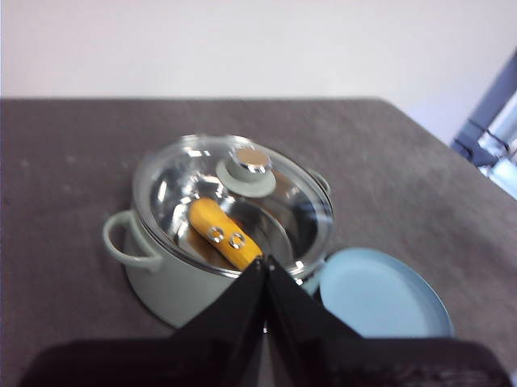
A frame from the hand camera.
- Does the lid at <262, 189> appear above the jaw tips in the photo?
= yes
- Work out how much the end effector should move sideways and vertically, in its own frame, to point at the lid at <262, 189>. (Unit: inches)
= 0.1 to the left, then 2.6 down
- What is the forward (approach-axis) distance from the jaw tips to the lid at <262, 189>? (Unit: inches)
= 10.4
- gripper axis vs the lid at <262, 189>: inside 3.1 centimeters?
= no
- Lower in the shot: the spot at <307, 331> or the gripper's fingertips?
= the spot at <307, 331>
